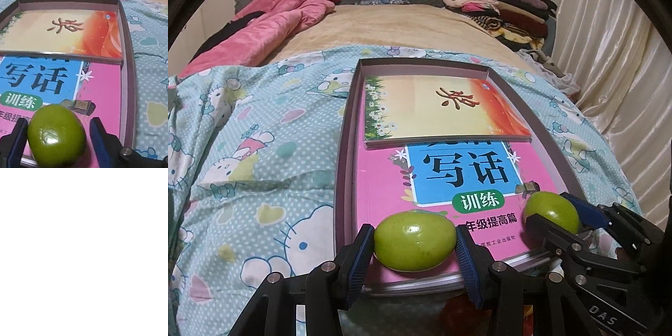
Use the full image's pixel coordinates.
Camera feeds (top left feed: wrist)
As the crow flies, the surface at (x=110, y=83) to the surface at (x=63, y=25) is 12.8 centimeters.
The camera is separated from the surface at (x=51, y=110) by 11.2 centimeters.
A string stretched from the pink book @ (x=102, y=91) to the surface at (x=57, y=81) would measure 5.2 centimeters.
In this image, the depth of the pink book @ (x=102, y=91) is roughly 16.9 centimeters.
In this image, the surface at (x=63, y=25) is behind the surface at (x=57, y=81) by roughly 6.3 centimeters.
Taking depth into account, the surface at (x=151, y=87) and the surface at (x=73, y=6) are 21.6 centimeters apart.
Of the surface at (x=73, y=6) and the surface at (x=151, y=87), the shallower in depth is the surface at (x=151, y=87).
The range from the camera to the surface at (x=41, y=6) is 29.0 centimeters.
